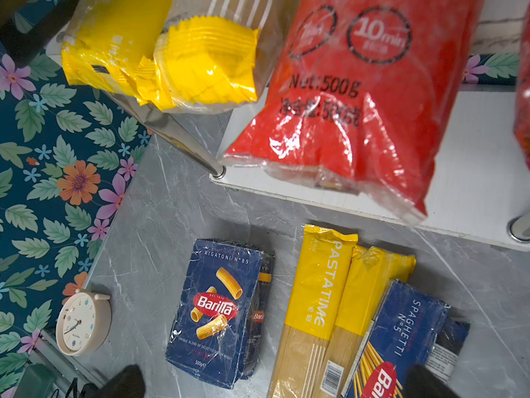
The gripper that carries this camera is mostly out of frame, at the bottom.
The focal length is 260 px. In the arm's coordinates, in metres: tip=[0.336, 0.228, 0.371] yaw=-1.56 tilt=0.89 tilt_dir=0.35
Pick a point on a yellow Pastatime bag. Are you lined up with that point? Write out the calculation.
Yellow Pastatime bag: at (326, 246)
Spot straight below the gripper: (356, 343)
Gap right in the picture ≈ -0.032 m
Gap up in the picture ≈ 0.137 m
Picture right, in the arm's axes = (cos(yaw), sin(yaw)) = (cos(-1.56), sin(-1.56)) = (0.011, -1.000)
Picture up, in the arm's axes = (-sin(yaw), cos(yaw)) = (1.000, 0.011)
Move = gap right * picture right + gap up * picture up = -0.032 * (0.011, -1.000) + 0.137 * (1.000, 0.011) = (0.137, 0.034) m
Goal = tip + move = (0.336, 0.228) + (0.137, 0.034) = (0.473, 0.262) m
Distance to move = sqrt(0.137^2 + 0.034^2) = 0.141 m
Lined up (within 0.02 m)? 0.141 >= 0.02, so no
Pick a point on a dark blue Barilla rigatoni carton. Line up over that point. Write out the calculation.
Dark blue Barilla rigatoni carton: at (213, 344)
Spot straight below the gripper: (356, 343)
Gap right in the picture ≈ -0.222 m
Gap up in the picture ≈ -0.002 m
Picture right, in the arm's axes = (cos(yaw), sin(yaw)) = (cos(-1.56), sin(-1.56)) = (0.011, -1.000)
Picture up, in the arm's axes = (-sin(yaw), cos(yaw)) = (1.000, 0.011)
Move = gap right * picture right + gap up * picture up = -0.222 * (0.011, -1.000) + (-0.002) * (1.000, 0.011) = (-0.004, 0.222) m
Goal = tip + move = (0.336, 0.228) + (-0.004, 0.222) = (0.332, 0.450) m
Distance to move = sqrt((-0.004)^2 + 0.222^2) = 0.222 m
Lined up to begin with (within 0.02 m)? 0.222 >= 0.02, so no
